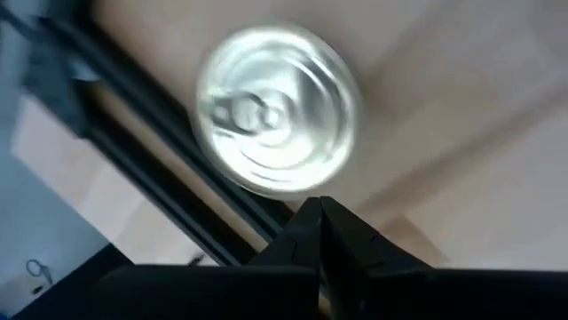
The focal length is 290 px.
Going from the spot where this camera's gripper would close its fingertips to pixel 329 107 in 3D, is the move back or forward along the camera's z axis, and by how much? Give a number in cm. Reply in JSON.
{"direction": "forward", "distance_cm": 5.7}

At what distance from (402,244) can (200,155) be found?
14.9 cm

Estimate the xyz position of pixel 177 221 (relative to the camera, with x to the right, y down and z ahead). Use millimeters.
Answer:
(-85, 46, 225)

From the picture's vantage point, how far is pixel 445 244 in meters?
0.180

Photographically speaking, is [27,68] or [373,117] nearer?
[373,117]

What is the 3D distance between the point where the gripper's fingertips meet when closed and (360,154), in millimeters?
77

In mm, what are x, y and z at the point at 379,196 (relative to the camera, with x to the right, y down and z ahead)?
(59, 21, 181)

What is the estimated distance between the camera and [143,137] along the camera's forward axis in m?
0.218

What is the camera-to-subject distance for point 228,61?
0.174 metres

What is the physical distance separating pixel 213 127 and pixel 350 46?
9.7 cm

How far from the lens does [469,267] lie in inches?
7.14

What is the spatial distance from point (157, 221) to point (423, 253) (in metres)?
0.216

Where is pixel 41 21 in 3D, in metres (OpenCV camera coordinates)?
(-0.160, -0.092, 0.186)

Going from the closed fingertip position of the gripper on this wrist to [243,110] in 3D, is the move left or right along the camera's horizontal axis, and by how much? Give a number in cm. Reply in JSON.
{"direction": "left", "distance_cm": 3.7}

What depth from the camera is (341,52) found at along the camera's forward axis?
15.4cm

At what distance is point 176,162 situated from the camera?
0.717ft

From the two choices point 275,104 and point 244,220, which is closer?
point 275,104

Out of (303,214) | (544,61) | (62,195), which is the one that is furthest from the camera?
(62,195)

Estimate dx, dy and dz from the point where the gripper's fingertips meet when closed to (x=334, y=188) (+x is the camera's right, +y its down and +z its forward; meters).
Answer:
(0.021, -0.003, 0.078)

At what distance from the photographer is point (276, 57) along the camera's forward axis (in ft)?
0.536

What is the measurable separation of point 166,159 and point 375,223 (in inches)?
6.30

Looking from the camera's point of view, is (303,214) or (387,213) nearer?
(303,214)

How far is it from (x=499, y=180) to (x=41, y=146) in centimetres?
36.3

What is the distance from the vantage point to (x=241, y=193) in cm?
20.0

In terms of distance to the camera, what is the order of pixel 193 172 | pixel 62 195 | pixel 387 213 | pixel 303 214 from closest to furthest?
pixel 303 214 < pixel 387 213 < pixel 193 172 < pixel 62 195

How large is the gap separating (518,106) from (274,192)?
0.141 metres

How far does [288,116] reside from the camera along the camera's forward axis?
0.564 feet
